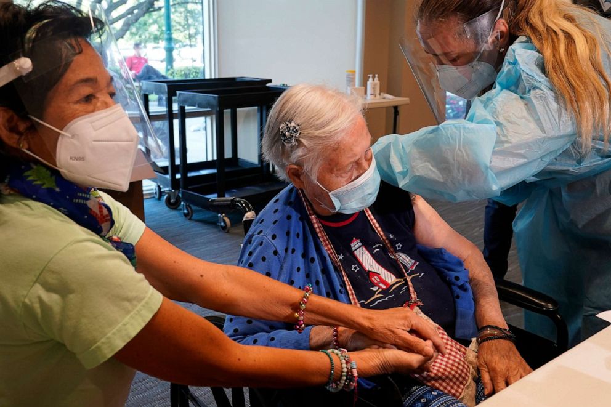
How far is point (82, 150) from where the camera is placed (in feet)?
2.94

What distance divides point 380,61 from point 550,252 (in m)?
3.97

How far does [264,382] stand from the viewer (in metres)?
1.01

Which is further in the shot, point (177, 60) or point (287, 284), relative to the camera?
point (177, 60)

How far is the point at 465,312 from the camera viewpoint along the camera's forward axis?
1.59 metres

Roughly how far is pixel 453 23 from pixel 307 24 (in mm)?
3894

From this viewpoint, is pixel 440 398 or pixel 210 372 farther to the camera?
pixel 440 398

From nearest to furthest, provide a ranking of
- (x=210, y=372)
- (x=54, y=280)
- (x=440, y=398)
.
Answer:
(x=54, y=280) < (x=210, y=372) < (x=440, y=398)

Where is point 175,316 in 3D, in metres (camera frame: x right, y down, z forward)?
(-0.20, 0.17, 0.87)

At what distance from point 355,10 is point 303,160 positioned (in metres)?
4.00

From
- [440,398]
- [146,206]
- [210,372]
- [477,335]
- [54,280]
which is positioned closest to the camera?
[54,280]

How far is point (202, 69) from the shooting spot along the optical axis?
5.38m

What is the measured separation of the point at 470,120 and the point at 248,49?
4181mm

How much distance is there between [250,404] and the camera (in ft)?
4.64

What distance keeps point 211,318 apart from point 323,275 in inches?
12.7

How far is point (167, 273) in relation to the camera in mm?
1215

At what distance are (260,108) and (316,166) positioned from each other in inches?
118

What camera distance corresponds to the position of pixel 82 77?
890 mm

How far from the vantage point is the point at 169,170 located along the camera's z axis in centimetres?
454

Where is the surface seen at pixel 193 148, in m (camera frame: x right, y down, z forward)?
(-1.05, -0.52, 5.37)

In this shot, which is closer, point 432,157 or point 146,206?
point 432,157

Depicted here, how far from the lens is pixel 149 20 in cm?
488

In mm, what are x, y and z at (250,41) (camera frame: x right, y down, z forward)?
(-515, -1514, 5320)
